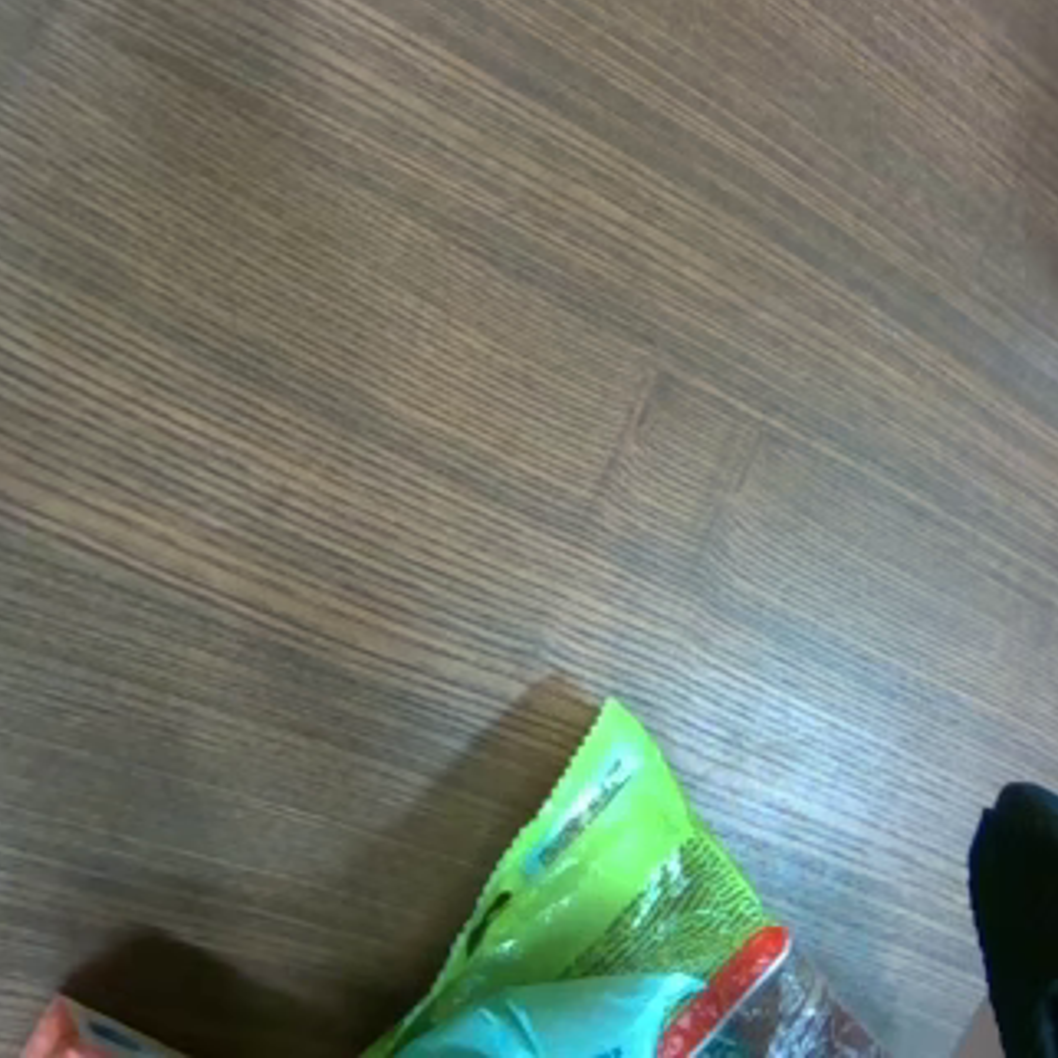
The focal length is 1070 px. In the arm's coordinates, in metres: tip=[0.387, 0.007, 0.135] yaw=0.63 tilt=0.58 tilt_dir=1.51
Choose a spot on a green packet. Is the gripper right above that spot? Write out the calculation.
Green packet: pixel (619, 895)
Where the gripper would land: (182, 609)
Gap right in the image ~ 0.102 m
Gap up in the image ~ -0.073 m
Image right, in the arm's axes = (cos(yaw), sin(yaw)) = (cos(0.63), sin(0.63)) = (0.808, 0.589)
Image up, in the arm's axes = (-sin(yaw), cos(yaw)) = (-0.589, 0.808)
Move = gap right * image right + gap up * image up = 0.102 * (0.808, 0.589) + (-0.073) * (-0.589, 0.808) = (0.125, 0.001) m
Goal = tip + move = (0.387, 0.007) + (0.125, 0.001) = (0.512, 0.008) m
Distance to move = sqrt(0.125**2 + 0.001**2) = 0.125 m
Lined up (within 0.02 m)? 0.125 >= 0.02, so no
